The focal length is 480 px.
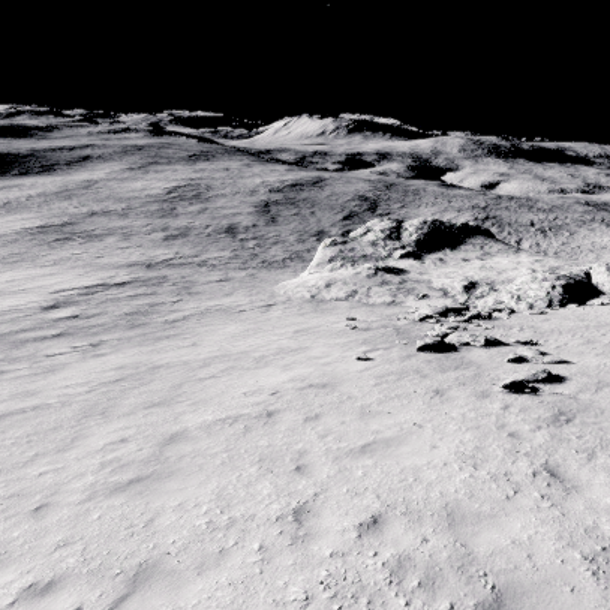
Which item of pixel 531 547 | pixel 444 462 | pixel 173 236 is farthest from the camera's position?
pixel 173 236

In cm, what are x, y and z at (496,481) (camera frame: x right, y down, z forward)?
(303, 272, 783)

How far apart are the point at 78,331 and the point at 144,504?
634 inches

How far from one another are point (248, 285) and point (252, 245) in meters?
20.1

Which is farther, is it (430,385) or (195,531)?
(430,385)

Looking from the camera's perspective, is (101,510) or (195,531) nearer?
(195,531)

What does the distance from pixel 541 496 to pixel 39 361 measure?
16.4 m

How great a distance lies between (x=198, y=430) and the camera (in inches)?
428

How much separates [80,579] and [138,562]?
664mm

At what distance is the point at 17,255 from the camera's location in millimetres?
47469

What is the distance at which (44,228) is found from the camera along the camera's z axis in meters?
61.6

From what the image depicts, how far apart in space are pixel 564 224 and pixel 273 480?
73.7m

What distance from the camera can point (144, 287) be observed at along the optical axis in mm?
34282

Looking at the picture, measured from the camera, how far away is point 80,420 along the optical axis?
473 inches

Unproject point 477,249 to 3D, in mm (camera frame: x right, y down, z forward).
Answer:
(16359, -5374, 44330)

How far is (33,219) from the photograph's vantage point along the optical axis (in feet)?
219

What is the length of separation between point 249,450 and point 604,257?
5285 centimetres

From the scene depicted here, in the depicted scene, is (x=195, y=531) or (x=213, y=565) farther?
(x=195, y=531)

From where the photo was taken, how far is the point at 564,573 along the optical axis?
19.1ft

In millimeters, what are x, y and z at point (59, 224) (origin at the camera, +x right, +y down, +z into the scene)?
(-32269, -10992, 63969)

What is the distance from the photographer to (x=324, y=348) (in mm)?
17807

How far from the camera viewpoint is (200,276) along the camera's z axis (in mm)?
39115

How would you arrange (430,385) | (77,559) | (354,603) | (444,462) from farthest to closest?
(430,385), (444,462), (77,559), (354,603)
